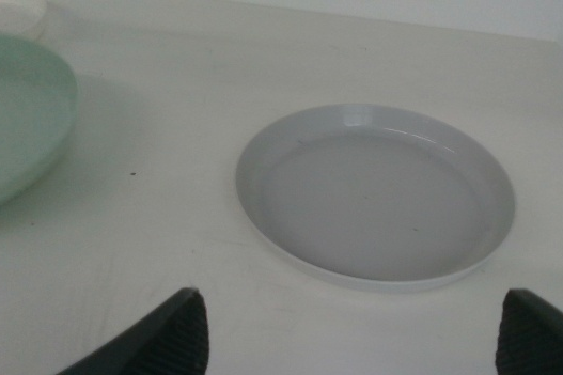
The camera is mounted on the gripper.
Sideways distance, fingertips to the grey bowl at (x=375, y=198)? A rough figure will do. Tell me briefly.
It's 24 mm right.
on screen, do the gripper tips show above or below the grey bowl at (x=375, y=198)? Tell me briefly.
The gripper tips appear below the grey bowl at (x=375, y=198) in the image.
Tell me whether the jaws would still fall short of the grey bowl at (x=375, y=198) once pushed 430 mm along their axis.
nope
